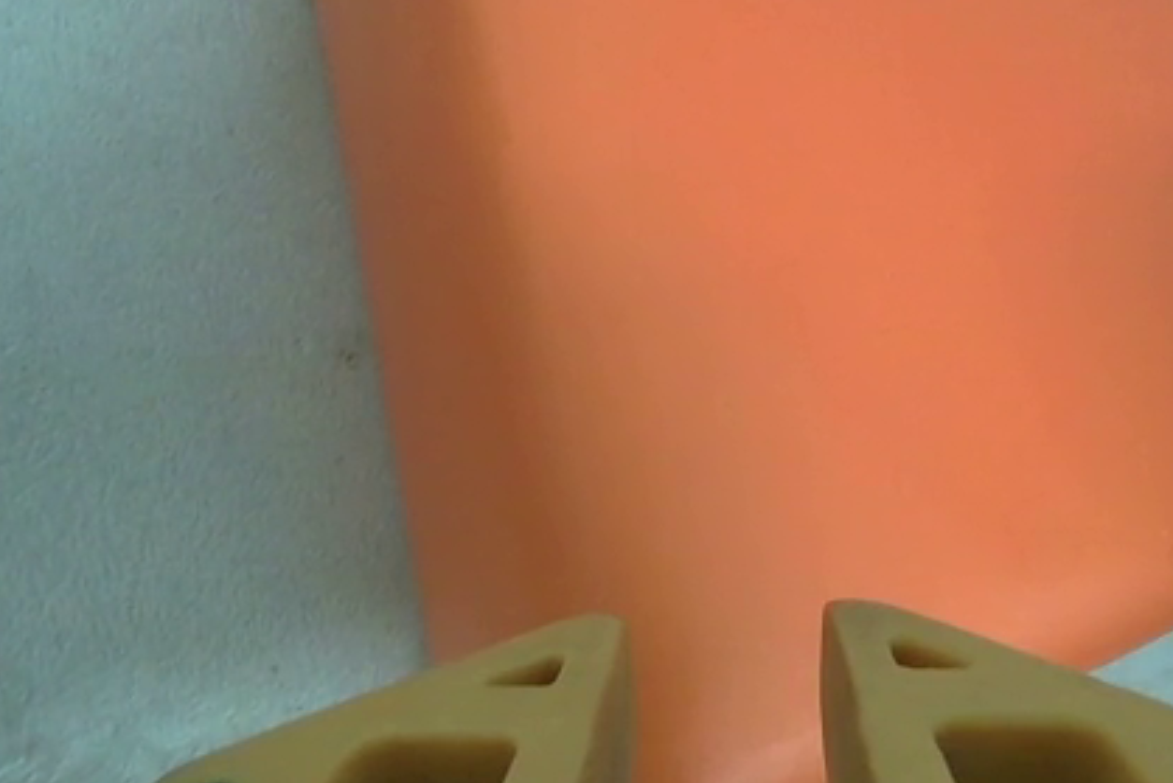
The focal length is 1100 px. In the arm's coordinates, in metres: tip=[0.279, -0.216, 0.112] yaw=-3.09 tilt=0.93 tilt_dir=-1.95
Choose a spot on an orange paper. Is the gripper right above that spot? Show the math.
Orange paper: at (837, 239)
Going straight down, the gripper lands at: (419, 655)
Error right in the image ≈ 0.029 m
Error up in the image ≈ 0.051 m
Image right, in the arm's axes = (cos(yaw), sin(yaw)) = (cos(-3.09), sin(-3.09)) = (-0.999, -0.052)
Image up, in the arm's axes = (-sin(yaw), cos(yaw)) = (0.052, -0.999)
Move = error right × image right + error up × image up = 0.029 × (-0.999, -0.052) + 0.051 × (0.052, -0.999) = (-0.026, -0.052) m
Goal = tip + move = (0.279, -0.216) + (-0.026, -0.052) = (0.253, -0.268) m
Distance to move = √((-0.026)² + (-0.052)²) = 0.058 m
Lined up (within 0.02 m)? 0.058 ≥ 0.02, so no
